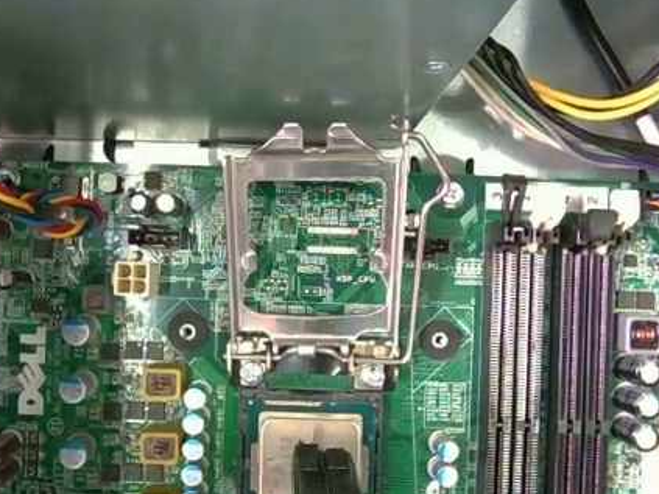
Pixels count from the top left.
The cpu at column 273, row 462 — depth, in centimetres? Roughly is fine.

That's 17 cm.

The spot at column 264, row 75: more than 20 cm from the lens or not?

Nope

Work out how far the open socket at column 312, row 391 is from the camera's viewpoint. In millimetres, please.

181 mm from the camera.

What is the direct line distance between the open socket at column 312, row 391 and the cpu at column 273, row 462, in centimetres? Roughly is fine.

The distance is about 2 cm.

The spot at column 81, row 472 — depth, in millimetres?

Roughly 177 mm from the viewpoint.

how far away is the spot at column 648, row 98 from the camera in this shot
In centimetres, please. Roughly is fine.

About 15 cm.

